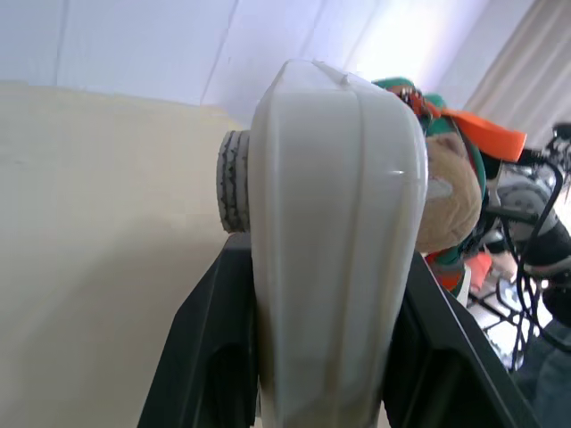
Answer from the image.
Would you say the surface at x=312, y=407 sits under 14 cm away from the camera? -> Yes
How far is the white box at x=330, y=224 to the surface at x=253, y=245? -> 1.4 cm
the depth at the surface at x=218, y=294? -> 6.3 cm
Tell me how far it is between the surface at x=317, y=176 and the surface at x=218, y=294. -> 2.7 cm
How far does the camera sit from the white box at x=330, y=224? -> 5.7 cm
